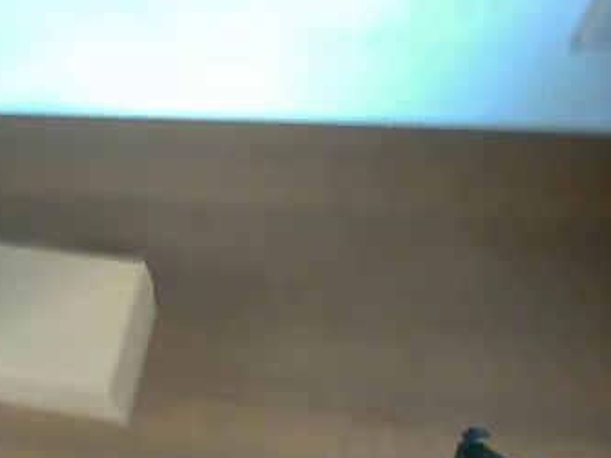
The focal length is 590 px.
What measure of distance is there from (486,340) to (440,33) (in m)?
0.36

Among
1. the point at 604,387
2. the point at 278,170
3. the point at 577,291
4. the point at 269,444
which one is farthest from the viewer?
the point at 278,170

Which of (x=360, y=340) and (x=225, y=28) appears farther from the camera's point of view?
(x=225, y=28)

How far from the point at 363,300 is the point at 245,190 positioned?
0.21 m

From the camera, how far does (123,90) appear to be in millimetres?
798

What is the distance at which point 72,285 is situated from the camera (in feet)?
1.77

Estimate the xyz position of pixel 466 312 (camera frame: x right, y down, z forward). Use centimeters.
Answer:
(17.2, 9.3, 68.8)

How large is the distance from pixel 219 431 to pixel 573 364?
37.4cm

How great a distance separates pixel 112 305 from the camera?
1.745 feet

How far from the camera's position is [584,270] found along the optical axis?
0.74 metres

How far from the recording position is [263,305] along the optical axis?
665 millimetres

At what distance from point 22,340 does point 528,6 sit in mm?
655

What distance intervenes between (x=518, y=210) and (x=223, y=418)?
44.7 centimetres

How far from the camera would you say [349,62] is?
30.71 inches

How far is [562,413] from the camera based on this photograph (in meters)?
0.63

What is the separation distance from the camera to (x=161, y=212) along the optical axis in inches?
28.71

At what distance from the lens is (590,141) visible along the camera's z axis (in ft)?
2.85

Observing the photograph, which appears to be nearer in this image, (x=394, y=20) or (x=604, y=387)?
(x=604, y=387)

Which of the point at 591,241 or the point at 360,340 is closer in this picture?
the point at 360,340

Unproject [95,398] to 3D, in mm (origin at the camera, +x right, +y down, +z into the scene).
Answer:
(-189, 154, 507)

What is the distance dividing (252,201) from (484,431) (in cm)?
36.4

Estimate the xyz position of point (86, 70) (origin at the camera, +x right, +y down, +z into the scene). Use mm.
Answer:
(-296, -216, 770)

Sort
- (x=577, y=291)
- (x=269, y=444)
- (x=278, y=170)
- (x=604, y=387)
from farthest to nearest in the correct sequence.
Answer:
(x=278, y=170), (x=577, y=291), (x=604, y=387), (x=269, y=444)
